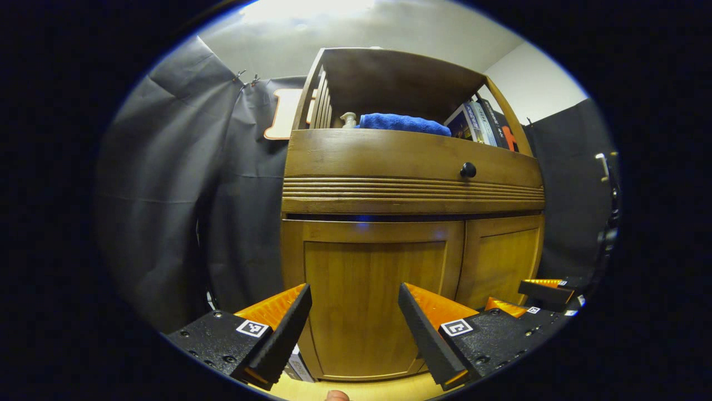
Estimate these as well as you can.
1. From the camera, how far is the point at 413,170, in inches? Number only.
9.7
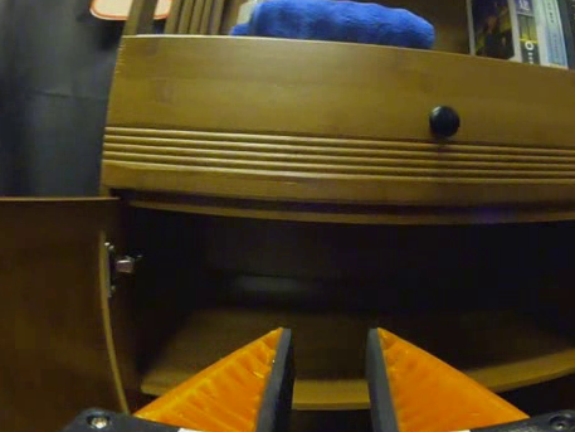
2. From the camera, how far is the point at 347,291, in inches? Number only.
25.6
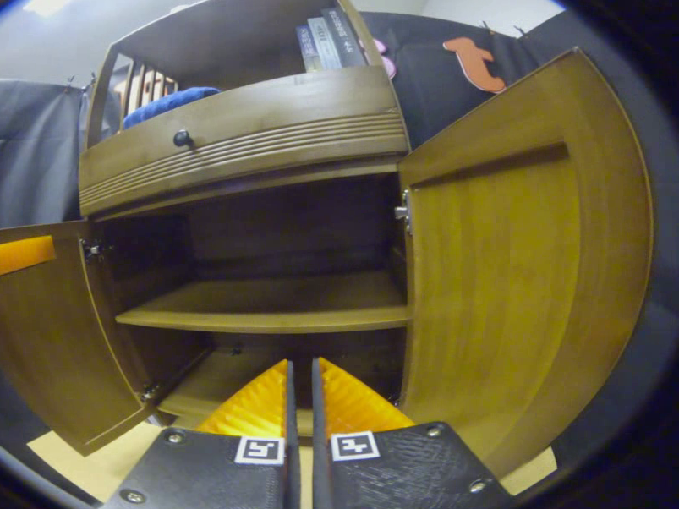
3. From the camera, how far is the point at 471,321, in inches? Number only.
6.3
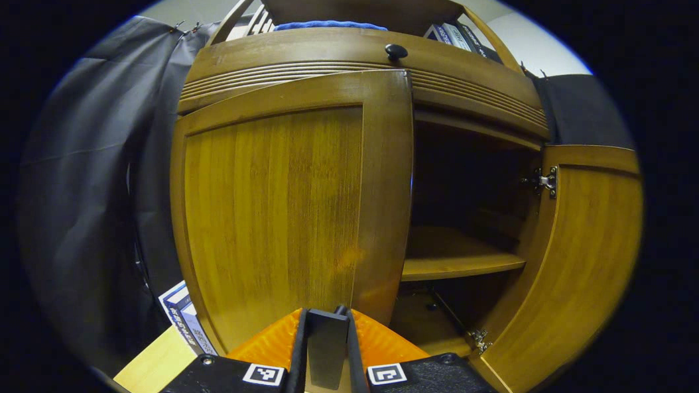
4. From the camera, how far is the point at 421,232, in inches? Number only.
17.3
